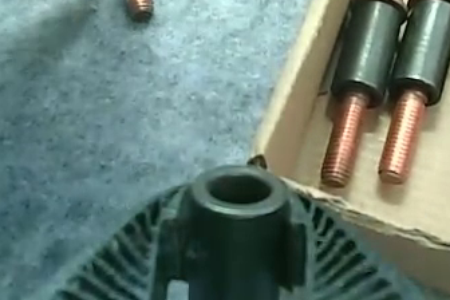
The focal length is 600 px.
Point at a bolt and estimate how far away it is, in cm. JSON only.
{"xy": [377, 15], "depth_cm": 20.5}
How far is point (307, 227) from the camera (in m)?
0.110
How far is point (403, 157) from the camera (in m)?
0.189
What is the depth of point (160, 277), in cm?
10.0
